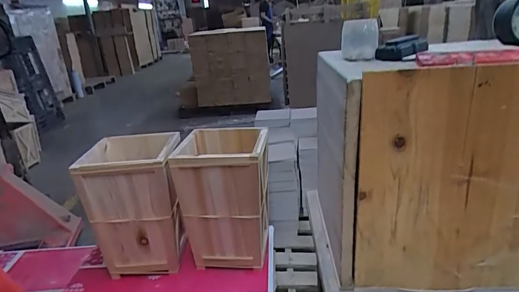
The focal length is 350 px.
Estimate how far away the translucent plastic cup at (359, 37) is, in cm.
63.4
